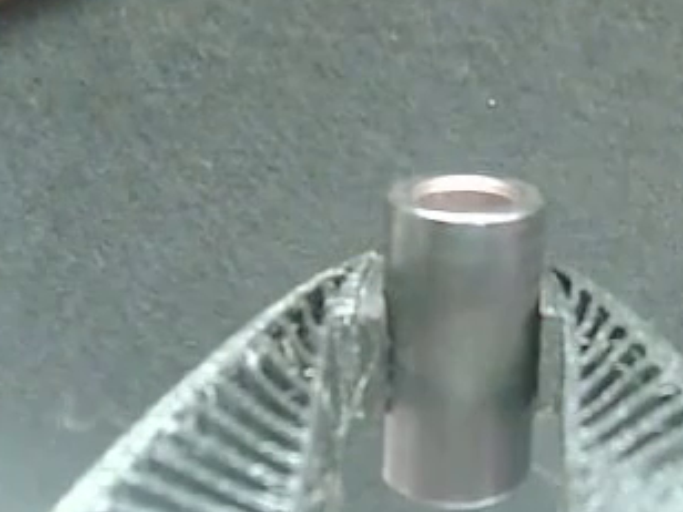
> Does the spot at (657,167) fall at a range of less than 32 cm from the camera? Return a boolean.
true
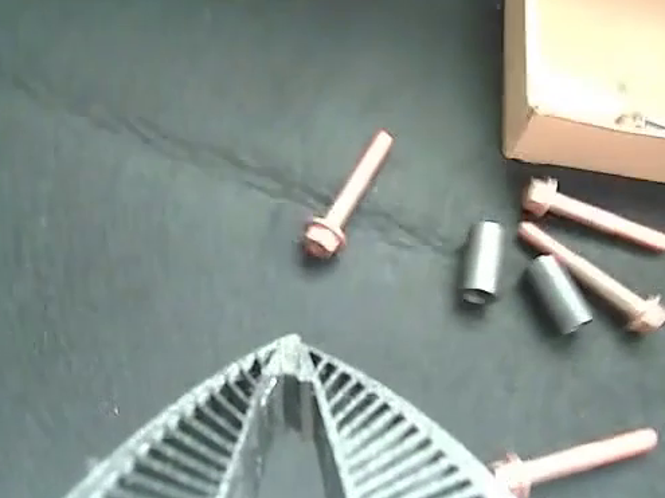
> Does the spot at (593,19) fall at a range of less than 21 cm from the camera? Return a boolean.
false
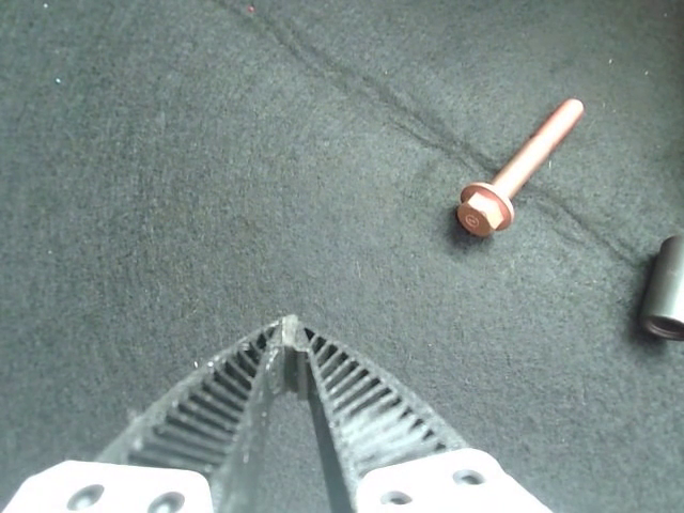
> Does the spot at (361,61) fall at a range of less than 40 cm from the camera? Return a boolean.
true
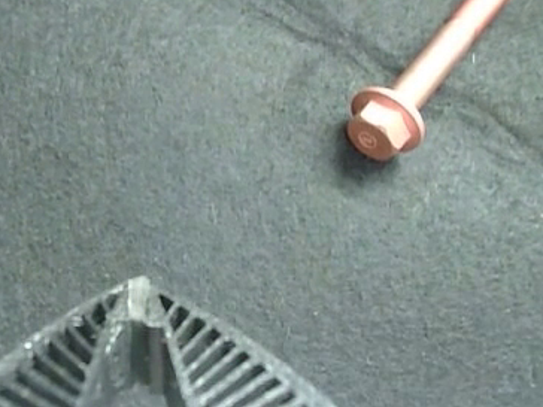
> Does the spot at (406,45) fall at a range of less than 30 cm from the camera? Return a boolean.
true
